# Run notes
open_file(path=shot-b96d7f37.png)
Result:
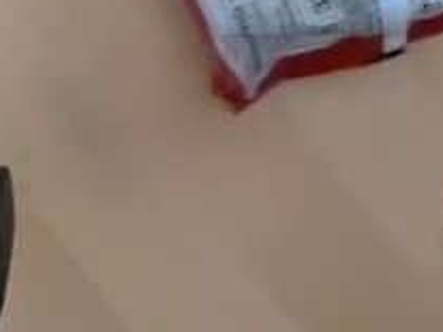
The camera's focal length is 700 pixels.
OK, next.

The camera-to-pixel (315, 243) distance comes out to 268mm.
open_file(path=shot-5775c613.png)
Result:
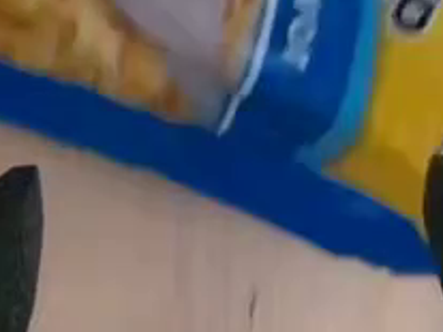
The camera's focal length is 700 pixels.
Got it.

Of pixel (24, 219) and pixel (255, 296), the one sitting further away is pixel (255, 296).
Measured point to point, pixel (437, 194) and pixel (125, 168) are 64mm apart.
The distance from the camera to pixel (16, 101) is 130mm.
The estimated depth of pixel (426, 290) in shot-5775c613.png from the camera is 182mm.
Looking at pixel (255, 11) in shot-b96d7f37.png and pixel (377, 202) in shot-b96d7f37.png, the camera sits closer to pixel (255, 11) in shot-b96d7f37.png.
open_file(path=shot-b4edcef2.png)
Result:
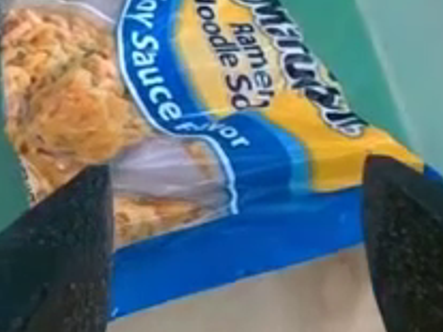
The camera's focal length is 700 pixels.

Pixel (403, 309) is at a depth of 93mm.
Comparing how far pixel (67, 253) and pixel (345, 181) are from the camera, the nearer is pixel (67, 253).
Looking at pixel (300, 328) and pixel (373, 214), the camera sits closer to pixel (373, 214).
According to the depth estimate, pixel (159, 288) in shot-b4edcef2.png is 226mm from the camera.
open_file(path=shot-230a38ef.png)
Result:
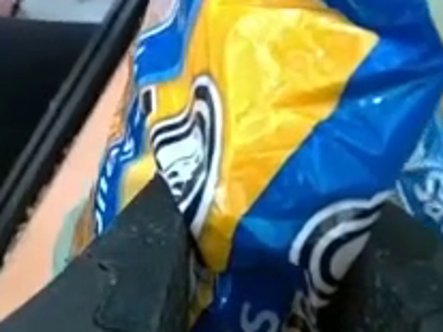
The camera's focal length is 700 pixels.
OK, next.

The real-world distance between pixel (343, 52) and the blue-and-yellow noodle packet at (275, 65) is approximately 8mm.
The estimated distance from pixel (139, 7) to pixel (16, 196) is 122mm.
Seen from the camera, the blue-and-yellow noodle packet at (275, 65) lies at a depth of 85mm.
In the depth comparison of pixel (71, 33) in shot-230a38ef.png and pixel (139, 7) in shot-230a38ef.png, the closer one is pixel (139, 7) in shot-230a38ef.png.
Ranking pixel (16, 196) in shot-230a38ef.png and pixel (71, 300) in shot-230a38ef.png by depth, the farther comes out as pixel (16, 196) in shot-230a38ef.png.
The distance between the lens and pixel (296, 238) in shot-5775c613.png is 163mm.
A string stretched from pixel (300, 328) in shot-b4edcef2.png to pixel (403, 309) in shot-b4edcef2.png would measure 164mm.
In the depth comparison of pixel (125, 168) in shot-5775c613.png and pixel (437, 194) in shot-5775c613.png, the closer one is pixel (437, 194) in shot-5775c613.png.
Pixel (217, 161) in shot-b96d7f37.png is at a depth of 258mm.
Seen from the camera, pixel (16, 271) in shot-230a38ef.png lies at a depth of 334mm.
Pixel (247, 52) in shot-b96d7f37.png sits 227mm from the camera.
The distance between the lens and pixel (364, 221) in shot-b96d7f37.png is 271mm.
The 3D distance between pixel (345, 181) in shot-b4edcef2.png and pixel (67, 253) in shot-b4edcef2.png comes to 151mm.
